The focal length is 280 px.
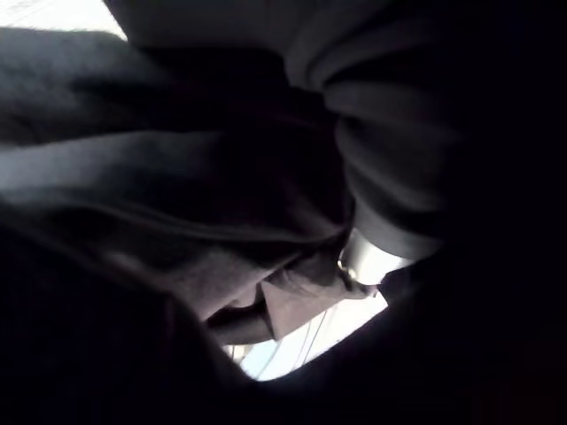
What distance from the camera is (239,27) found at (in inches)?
2.80

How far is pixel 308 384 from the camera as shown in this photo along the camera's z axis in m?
0.048

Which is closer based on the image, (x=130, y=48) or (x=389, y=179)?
(x=389, y=179)

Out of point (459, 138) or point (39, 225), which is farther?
point (39, 225)

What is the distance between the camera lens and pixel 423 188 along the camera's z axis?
0.061 m

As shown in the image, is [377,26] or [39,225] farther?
[39,225]

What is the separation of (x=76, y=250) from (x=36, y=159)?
0.048 metres

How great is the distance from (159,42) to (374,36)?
72 millimetres

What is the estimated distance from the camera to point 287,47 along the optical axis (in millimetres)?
64

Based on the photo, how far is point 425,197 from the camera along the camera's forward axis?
6.2 centimetres

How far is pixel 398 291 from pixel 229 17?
9.3 centimetres

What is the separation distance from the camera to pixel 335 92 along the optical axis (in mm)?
61

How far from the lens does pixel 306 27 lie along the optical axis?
5.6cm

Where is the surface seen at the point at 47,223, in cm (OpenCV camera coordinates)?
(-7.0, -0.2, 8.1)

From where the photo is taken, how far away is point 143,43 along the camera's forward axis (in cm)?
9.1

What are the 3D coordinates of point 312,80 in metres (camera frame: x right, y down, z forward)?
(0.005, -0.035, 0.065)

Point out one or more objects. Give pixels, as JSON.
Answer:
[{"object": "cloth", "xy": [222, 204]}]
